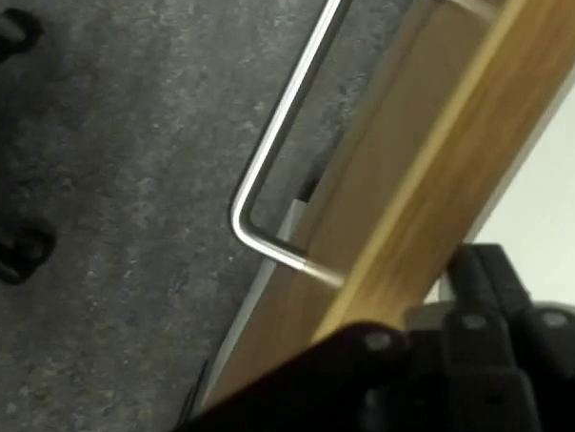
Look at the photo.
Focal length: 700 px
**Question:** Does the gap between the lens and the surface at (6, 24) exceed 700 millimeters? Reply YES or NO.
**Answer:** YES

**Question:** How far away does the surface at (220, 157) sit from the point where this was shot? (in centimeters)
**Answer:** 108.9 centimeters

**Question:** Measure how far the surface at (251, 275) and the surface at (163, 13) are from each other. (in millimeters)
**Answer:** 432 millimeters

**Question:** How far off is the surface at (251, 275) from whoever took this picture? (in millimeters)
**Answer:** 1163 millimeters

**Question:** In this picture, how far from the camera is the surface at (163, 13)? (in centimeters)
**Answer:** 101.3 centimeters

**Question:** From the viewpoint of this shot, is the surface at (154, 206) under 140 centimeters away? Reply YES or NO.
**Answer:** YES

